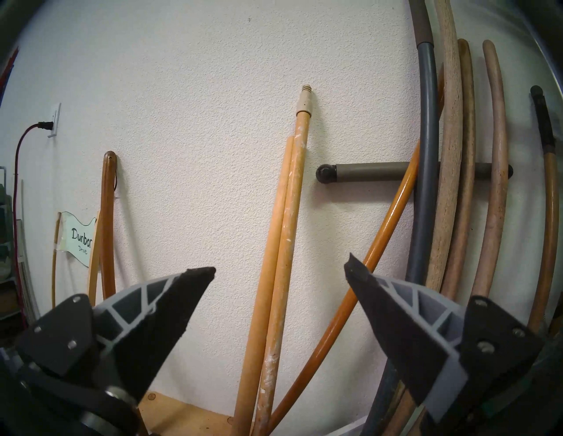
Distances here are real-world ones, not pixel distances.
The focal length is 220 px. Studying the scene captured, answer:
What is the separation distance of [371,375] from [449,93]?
23.61 inches

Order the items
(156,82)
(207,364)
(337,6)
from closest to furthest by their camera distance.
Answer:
(337,6) < (156,82) < (207,364)

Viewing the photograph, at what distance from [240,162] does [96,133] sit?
0.453 m

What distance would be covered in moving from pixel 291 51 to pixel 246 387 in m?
0.623

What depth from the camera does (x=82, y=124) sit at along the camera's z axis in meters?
0.529

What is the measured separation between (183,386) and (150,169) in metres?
0.623

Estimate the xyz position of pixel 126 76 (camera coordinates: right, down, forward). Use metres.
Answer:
(-0.409, -0.370, 0.489)

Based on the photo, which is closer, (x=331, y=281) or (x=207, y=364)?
(x=331, y=281)

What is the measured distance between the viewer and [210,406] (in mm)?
540

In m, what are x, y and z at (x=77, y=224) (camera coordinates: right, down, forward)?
(-0.615, 0.032, 0.560)

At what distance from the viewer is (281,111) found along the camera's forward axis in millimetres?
431

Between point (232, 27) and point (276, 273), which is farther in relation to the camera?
point (232, 27)

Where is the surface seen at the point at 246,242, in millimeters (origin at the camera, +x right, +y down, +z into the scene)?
(-70, 62, 470)

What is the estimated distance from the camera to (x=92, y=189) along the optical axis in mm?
538

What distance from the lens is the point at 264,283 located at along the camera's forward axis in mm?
326

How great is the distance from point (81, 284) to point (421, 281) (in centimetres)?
91.3

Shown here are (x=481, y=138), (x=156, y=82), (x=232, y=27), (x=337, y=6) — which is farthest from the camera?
(x=156, y=82)

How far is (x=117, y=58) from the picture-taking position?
0.491 m

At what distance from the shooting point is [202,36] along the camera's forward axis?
444mm

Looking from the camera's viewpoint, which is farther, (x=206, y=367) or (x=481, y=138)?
(x=206, y=367)

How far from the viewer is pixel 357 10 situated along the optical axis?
37.9cm

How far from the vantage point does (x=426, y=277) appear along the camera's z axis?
1.008 ft

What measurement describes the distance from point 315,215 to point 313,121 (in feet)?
0.623
